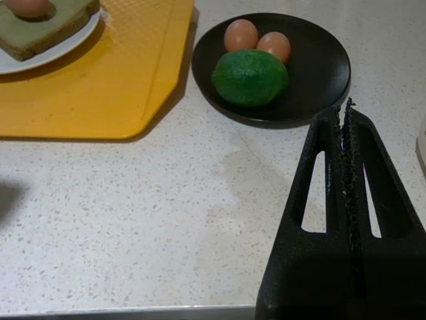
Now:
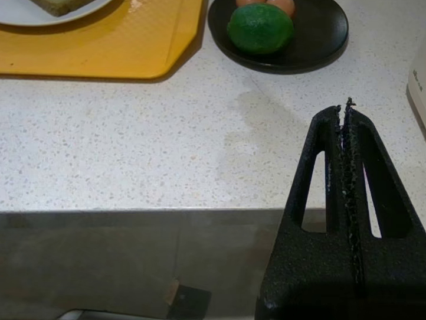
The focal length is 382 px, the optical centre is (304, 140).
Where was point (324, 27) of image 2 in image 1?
[323, 70]
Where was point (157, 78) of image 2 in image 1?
[132, 137]
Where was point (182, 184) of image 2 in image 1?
[154, 276]
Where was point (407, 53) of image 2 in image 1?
[416, 99]
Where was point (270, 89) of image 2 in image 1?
[261, 148]
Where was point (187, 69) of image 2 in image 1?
[167, 124]
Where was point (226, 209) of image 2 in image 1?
[205, 309]
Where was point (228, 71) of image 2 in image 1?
[214, 126]
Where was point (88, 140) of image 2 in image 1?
[46, 218]
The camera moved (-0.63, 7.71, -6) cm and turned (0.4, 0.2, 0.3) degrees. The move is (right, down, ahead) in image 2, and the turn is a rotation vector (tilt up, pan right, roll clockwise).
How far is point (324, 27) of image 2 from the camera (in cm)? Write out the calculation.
Match in image 1: (323, 70)
Lens distortion: small
Corrected for the turn = (323, 70) rotated by (-0.4, -0.2, -0.3) degrees = (321, 73)
Parallax in y = 73 - 27 = 46 px
Pixels from centre = 73 - 140 = -67 px
Depth = (focal length * move down - pixels from centre * move ahead) / parallax = (382 * 7.71 - (-67) * (-6)) / 46 = (2945.22 - 402) / 46 = 2543.22 / 46 = 55.3 cm
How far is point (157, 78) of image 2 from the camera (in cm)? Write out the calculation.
Match in image 1: (132, 137)
Lens distortion: small
Corrected for the turn = (132, 137) rotated by (-0.4, -0.2, -0.3) degrees = (130, 141)
Parallax in y = 141 - 78 = 63 px
Pixels from centre = 141 - 140 = 1 px
Depth = (focal length * move down - pixels from centre * move ahead) / parallax = (382 * 7.71 - 1 * (-6)) / 63 = (2945.22 - (-6)) / 63 = 2951.22 / 63 = 46.8 cm
